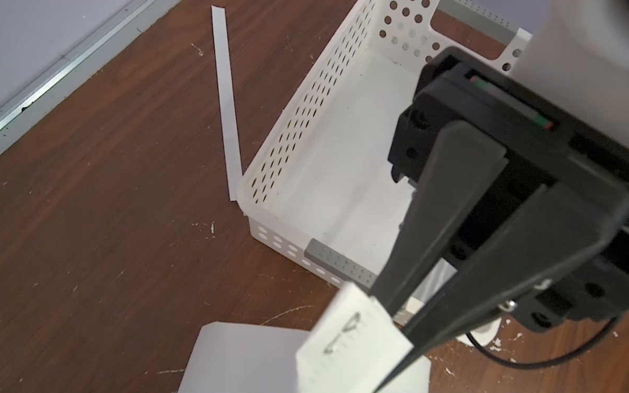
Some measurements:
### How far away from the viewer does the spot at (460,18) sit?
Its depth is about 39.1 cm.

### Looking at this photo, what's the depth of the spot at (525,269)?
Approximately 10.2 cm.

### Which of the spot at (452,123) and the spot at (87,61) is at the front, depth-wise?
That would be the spot at (452,123).

